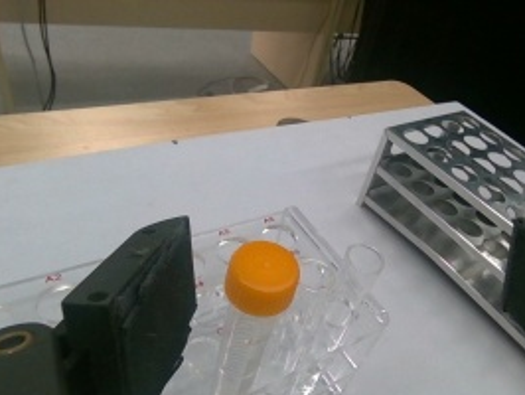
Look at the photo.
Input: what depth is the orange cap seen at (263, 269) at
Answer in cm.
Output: About 12.3 cm.
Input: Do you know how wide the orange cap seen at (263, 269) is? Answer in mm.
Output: About 20 mm.
